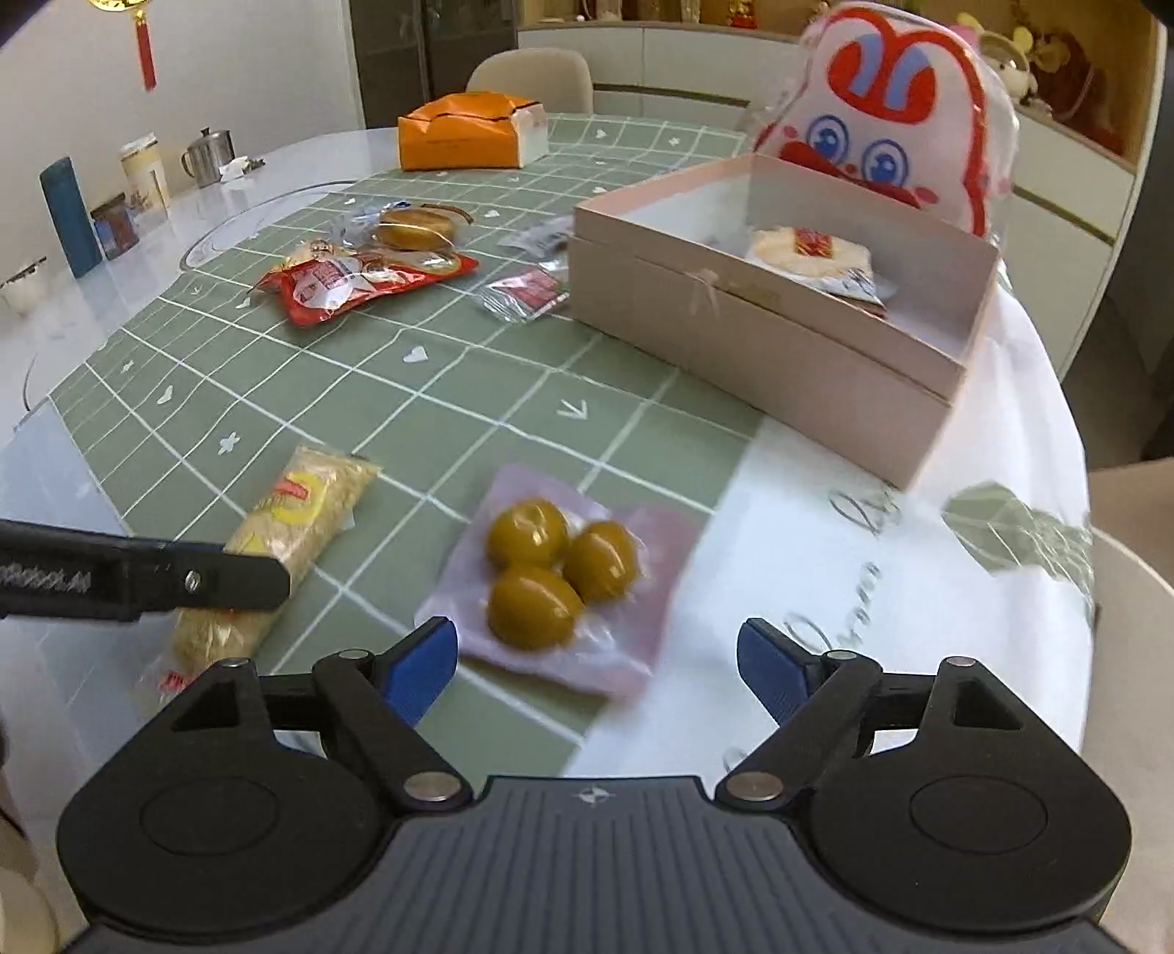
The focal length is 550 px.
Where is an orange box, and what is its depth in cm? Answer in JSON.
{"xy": [462, 130], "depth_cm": 48.4}
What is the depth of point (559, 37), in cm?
112.2
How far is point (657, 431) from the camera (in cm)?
23.0
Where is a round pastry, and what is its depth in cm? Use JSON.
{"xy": [532, 610], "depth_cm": 15.9}
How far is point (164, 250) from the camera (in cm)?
49.7
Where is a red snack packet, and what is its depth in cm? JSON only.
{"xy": [332, 282], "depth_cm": 30.0}
